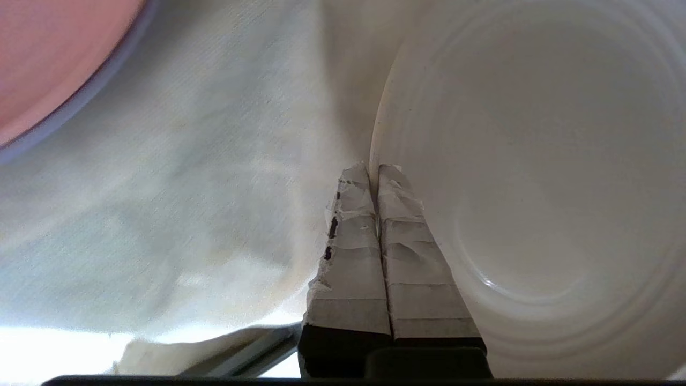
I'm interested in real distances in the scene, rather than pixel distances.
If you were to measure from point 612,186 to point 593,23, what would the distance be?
8.3 centimetres

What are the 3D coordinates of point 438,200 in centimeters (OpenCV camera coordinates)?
(4.5, 0.2, 16.6)

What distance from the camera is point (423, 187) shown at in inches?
6.38

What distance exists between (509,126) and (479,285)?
82 millimetres

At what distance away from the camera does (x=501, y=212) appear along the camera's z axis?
178 millimetres

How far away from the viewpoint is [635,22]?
157 mm

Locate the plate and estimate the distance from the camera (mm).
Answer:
(536,160), 177 mm

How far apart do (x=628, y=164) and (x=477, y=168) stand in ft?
0.28

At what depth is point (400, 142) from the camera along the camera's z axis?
6.11 inches

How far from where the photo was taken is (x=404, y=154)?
0.16 meters

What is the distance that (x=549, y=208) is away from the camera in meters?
0.18

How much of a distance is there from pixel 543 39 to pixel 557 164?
0.06 m

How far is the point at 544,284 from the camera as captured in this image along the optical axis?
18.6 centimetres

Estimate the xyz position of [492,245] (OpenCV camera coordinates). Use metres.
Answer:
(0.076, 0.025, 0.179)

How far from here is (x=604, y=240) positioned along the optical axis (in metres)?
0.19
